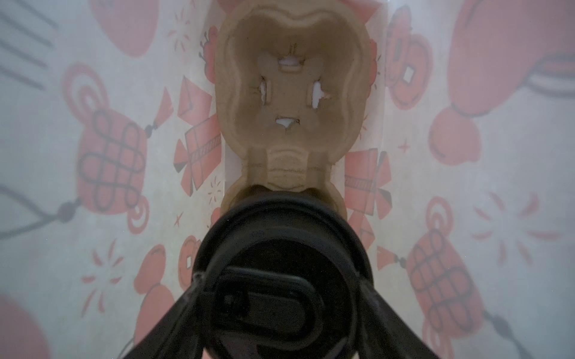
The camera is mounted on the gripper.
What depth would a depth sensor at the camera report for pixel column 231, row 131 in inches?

4.6 in

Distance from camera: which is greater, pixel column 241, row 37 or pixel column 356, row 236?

pixel column 241, row 37

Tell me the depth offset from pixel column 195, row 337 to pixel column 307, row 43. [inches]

1.5 in

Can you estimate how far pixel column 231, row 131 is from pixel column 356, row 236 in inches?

3.3 in

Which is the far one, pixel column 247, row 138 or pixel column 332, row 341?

pixel column 247, row 138

